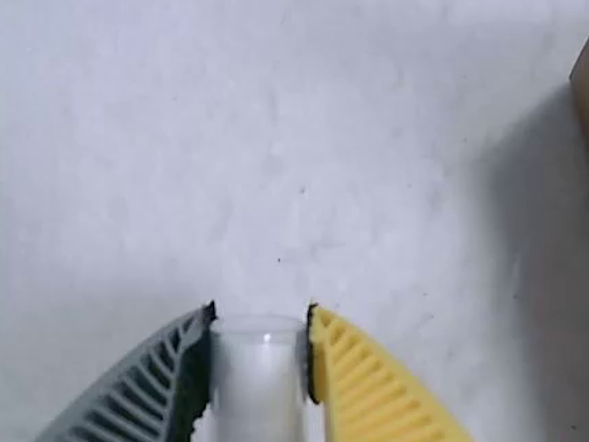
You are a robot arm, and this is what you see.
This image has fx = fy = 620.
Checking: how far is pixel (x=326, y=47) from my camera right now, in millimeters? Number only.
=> 203
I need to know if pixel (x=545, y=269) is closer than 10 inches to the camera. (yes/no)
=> Yes
